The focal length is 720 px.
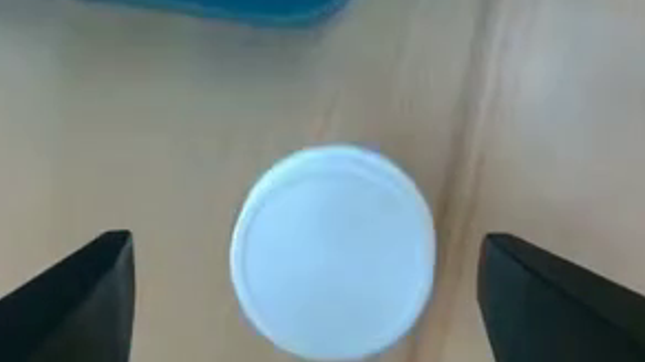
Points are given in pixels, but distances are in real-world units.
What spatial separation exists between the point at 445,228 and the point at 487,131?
28mm

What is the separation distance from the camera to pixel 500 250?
0.103 m

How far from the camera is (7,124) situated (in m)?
0.202

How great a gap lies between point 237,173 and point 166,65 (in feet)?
0.121

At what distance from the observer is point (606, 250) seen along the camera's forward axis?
0.195m

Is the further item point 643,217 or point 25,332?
point 643,217

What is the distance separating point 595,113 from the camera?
0.193 m

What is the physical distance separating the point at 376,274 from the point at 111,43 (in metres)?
0.115

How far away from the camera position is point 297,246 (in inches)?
5.07

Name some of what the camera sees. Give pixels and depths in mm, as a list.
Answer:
- pill bottle (332, 254): 128 mm

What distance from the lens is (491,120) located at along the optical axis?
195 mm

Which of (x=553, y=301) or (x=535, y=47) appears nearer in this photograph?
(x=553, y=301)

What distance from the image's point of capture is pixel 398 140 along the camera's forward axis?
19.6 centimetres

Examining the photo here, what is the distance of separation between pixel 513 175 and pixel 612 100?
32mm

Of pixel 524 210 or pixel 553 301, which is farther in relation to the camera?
pixel 524 210

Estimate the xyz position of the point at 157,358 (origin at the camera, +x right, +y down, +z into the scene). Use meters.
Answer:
(-0.047, 0.051, 0.203)

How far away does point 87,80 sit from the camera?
20.0 centimetres

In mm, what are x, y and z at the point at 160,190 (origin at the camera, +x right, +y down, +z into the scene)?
(-46, 3, 200)
